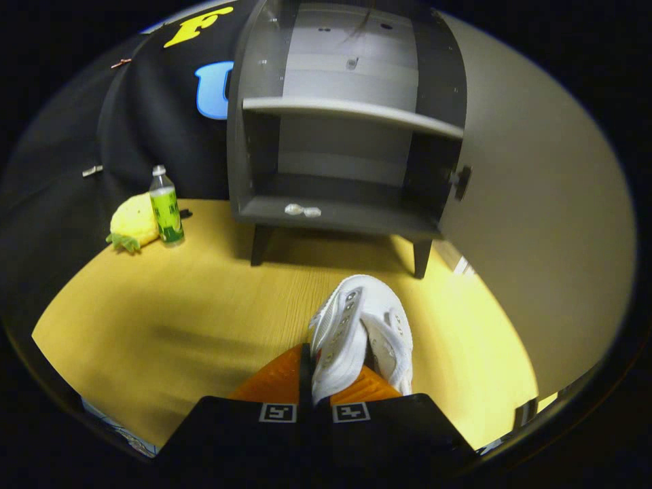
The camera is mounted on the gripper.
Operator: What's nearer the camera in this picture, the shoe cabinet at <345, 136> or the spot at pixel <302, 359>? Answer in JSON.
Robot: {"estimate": "spot at pixel <302, 359>"}
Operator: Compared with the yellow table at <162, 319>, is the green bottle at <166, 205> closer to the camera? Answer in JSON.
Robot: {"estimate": false}
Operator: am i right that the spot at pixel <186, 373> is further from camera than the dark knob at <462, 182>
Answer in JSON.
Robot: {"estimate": false}
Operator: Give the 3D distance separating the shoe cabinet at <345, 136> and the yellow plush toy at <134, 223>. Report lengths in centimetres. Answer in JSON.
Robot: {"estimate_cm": 55.6}
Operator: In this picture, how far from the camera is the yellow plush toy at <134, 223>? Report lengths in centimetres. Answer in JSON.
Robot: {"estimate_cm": 36.1}
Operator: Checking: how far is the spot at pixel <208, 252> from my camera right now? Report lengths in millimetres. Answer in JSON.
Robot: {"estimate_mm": 416}
